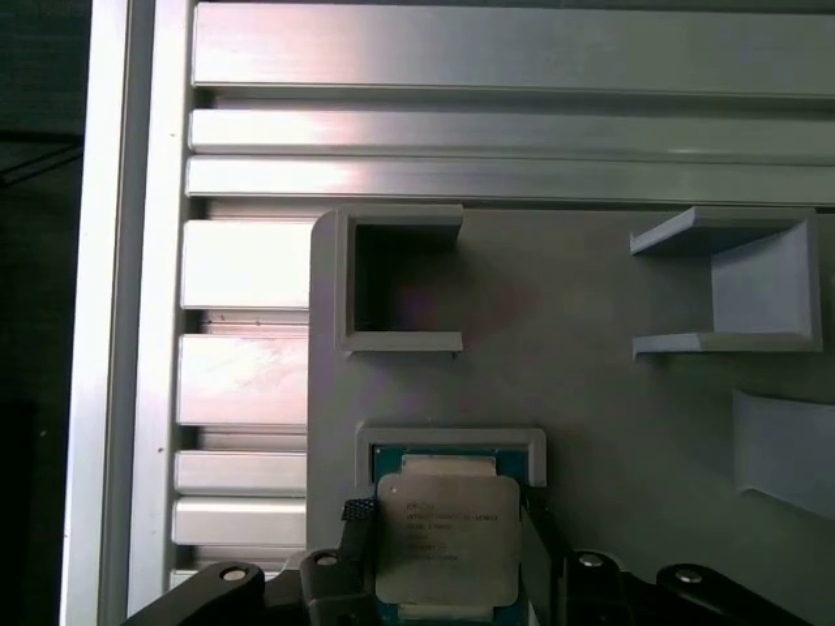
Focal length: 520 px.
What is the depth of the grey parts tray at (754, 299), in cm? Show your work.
True span: about 3.8 cm
Opposite edges: (723, 207), (727, 351)
Apparent span = sqrt((727 - 723)^2 + (351 - 207)^2) = 144 px
Distance = focal length * true span / apparent span = 520 * 3.8 / 144 = 13.7 cm
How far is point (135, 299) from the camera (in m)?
0.18
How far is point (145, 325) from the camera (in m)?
0.18
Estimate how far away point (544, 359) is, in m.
0.17
